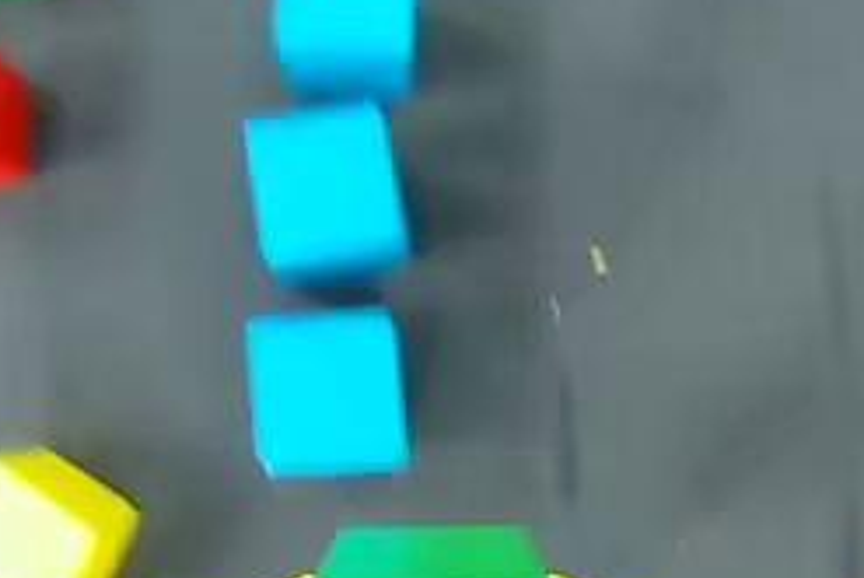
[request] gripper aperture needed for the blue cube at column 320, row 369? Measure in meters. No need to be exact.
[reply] About 0.03 m.
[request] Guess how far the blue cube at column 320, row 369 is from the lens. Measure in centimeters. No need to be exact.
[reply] About 15 cm.
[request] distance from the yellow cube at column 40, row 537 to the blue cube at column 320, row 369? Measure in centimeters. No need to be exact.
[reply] About 7 cm.
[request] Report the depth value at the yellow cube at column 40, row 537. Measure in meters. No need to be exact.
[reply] About 0.14 m.
